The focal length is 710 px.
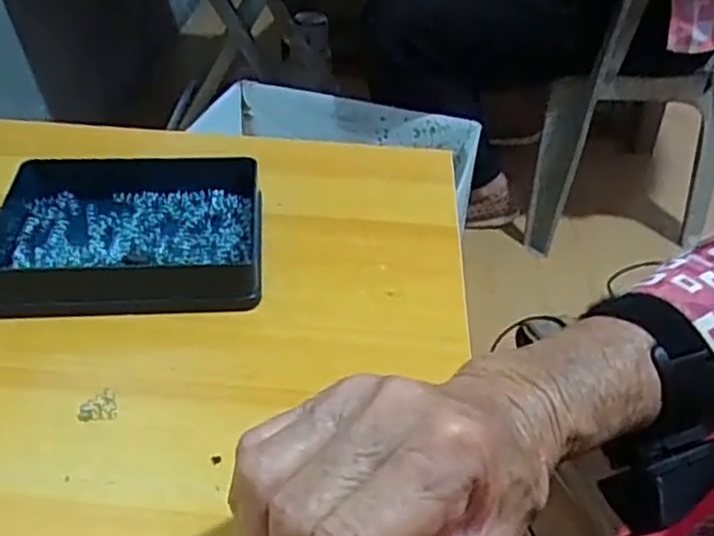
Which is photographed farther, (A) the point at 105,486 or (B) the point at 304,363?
(B) the point at 304,363

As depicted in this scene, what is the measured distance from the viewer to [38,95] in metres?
1.162

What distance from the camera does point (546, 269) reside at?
4.434ft

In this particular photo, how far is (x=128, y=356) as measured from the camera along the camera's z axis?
362 mm

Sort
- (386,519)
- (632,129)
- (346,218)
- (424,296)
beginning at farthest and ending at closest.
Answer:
(632,129) → (346,218) → (424,296) → (386,519)

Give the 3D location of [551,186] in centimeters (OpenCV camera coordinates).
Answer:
(32.0, -13.3, 117.1)

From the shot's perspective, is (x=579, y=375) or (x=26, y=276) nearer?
(x=579, y=375)

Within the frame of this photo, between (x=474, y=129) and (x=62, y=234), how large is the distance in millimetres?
737

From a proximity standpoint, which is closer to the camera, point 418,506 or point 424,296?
point 418,506

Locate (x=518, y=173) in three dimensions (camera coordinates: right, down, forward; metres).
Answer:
(0.325, -0.191, 1.439)

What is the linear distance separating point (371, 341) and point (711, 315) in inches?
6.45

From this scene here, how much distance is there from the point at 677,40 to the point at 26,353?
3.256 feet

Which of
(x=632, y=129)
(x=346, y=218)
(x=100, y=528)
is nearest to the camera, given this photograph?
(x=100, y=528)

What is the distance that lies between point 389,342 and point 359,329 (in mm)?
18

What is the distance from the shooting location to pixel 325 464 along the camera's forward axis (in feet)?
0.714

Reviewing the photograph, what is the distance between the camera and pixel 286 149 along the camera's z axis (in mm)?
516

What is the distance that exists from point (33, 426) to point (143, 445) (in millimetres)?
53

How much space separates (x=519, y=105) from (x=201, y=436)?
4.010 ft

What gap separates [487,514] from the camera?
0.223m

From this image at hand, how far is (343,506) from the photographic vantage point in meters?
0.210

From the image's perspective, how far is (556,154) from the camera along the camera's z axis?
1.138m

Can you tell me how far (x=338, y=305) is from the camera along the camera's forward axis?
40.0 centimetres

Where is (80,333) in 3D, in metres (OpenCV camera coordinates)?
(-0.146, 0.035, 0.371)
